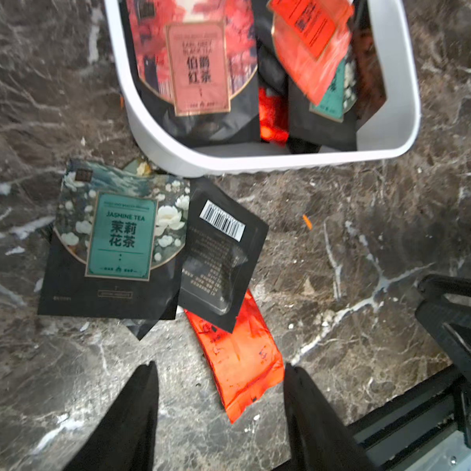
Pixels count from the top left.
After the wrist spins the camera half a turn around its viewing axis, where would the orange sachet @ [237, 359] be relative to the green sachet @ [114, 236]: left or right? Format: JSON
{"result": "left"}
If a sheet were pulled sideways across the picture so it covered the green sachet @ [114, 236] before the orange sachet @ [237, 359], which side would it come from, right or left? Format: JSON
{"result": "left"}
